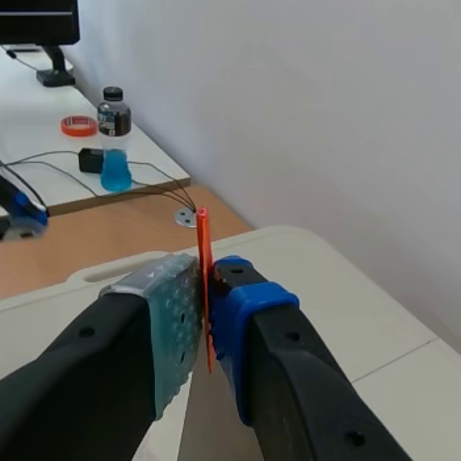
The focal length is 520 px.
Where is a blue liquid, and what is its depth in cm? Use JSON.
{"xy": [113, 170], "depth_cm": 114.2}
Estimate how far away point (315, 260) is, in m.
0.69
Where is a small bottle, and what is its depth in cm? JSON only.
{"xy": [113, 113], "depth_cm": 104.8}
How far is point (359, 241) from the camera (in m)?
0.87
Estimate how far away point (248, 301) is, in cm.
10.2
